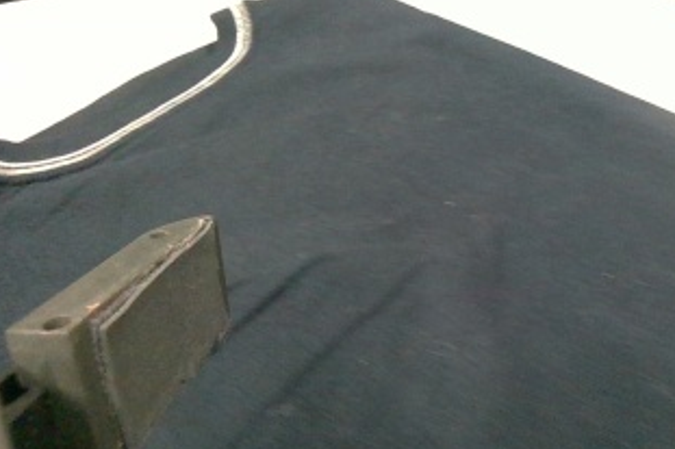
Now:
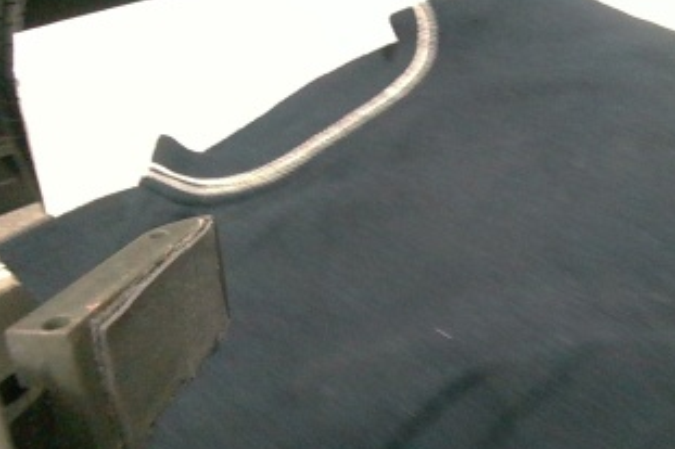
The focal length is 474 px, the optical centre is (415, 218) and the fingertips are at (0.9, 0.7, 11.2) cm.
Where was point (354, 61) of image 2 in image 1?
[177, 59]
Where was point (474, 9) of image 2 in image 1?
[285, 9]
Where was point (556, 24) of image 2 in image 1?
[356, 19]
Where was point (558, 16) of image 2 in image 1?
[359, 12]
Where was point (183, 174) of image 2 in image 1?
out of view
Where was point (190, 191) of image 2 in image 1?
out of view
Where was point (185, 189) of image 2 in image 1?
out of view
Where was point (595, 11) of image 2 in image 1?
[390, 7]
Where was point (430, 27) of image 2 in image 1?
[245, 25]
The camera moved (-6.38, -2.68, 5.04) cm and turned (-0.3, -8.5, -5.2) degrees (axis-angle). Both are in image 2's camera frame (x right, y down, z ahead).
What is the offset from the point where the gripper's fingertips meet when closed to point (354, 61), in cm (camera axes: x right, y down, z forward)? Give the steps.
Same point in image 1: (177, 59)
Lens distortion: small
Without the rotation = (177, 59) rotated by (0.3, 8.5, 5.2) degrees = (273, 49)
Disparity in x = 273 - 354 = -81 px
Pixels from centre = 273 - 415 = -142 px
Depth = (focal length * move right - pixels from centre * move ahead) / disparity = (474 * (-6.38) - (-142) * 5.04) / (-81) = (-3024.12 - (-715.68)) / (-81) = -2308.44 / (-81) = 28.5 cm
Right of the camera = (x - centre x) * depth / focal length = (354 - 415) * 28.5 / 474 = -3.7 cm
Down from the camera = (y - centre y) * depth / focal length = (61 - 218) * 28.5 / 474 = -9.4 cm
Offset = (right, down, depth) - fingertips = (-3.7, -9.4, 28.5) - (0.9, 0.7, 11.2) = (-4.6, -10.1, 17.3) cm
Would closing now pinch that exact spot? no
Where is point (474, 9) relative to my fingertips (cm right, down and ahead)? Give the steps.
Same point in image 1: (285, 9)
Lens distortion: small
Without the rotation = (285, 9) rotated by (0.3, 8.5, 5.2) degrees = (377, 4)
Disparity in x = 377 - 474 = -97 px
Pixels from centre = 377 - 415 = -38 px
Depth = (focal length * move right - pixels from centre * move ahead) / disparity = (474 * (-6.38) - (-38) * 5.04) / (-97) = (-3024.12 - (-191.52)) / (-97) = -2832.6 / (-97) = 29.2 cm
Right of the camera = (x - centre x) * depth / focal length = (474 - 415) * 29.2 / 474 = 3.6 cm
Down from the camera = (y - centre y) * depth / focal length = (9 - 218) * 29.2 / 474 = -12.9 cm
Offset = (right, down, depth) - fingertips = (3.6, -12.9, 29.2) - (0.9, 0.7, 11.2) = (2.7, -13.6, 18.0) cm
Would closing now pinch that exact spot? no
